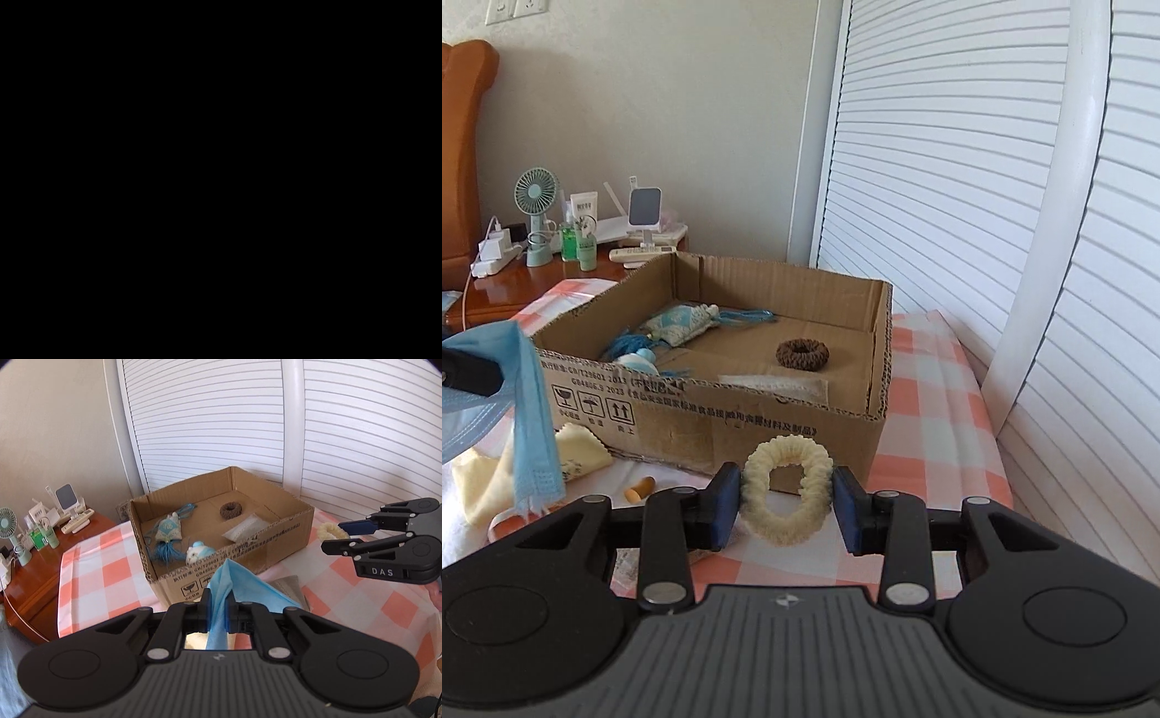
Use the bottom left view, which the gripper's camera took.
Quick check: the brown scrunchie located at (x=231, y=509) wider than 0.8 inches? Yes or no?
yes
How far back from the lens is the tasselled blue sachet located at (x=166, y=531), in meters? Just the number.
0.352
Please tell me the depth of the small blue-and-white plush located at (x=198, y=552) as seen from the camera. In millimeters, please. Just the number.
271
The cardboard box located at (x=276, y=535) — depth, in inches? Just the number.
10.6
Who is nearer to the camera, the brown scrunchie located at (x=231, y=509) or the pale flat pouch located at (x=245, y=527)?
pale flat pouch
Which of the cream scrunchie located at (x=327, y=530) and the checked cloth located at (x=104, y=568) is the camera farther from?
checked cloth
